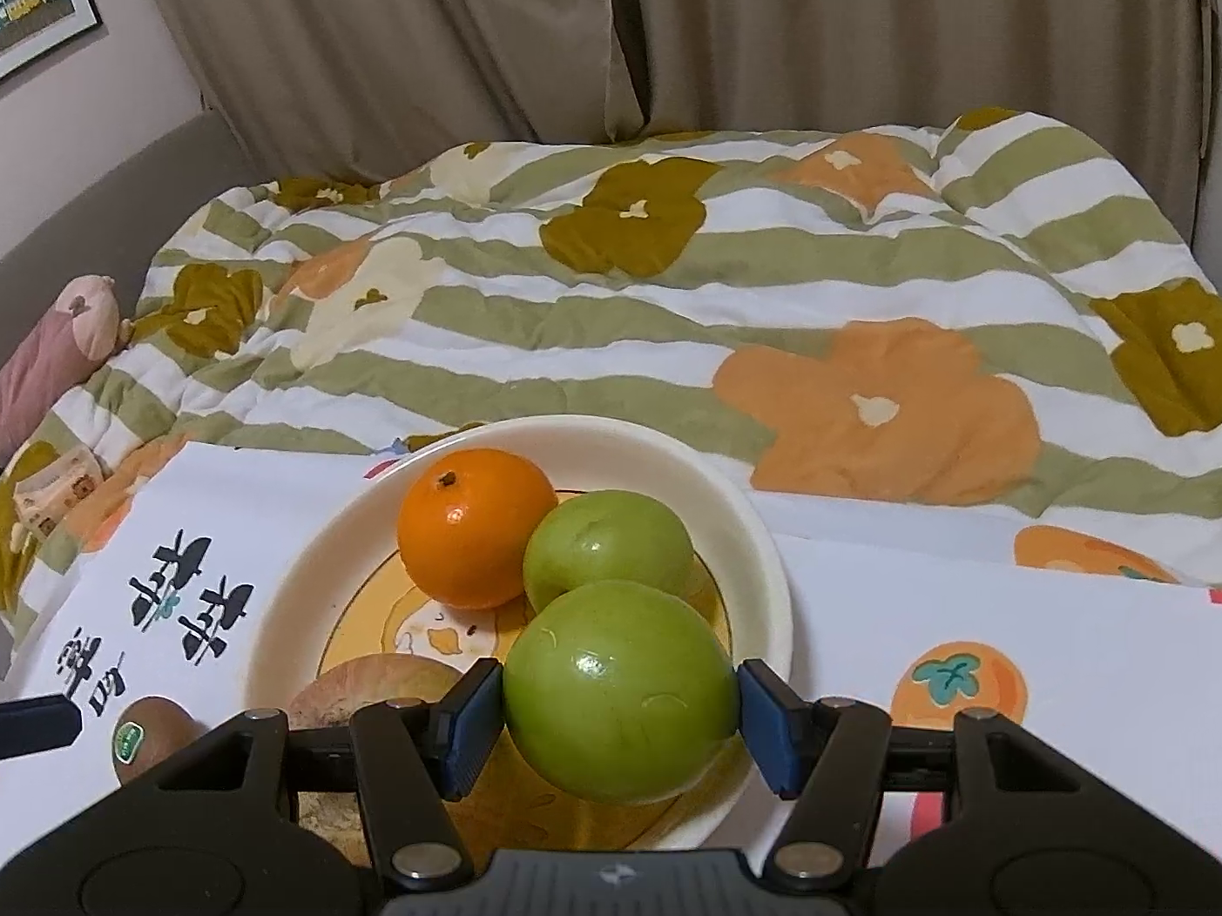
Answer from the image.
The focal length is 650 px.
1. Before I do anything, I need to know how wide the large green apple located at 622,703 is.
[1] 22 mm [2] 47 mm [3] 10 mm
2
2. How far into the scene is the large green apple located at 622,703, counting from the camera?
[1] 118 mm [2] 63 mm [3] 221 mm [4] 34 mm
1
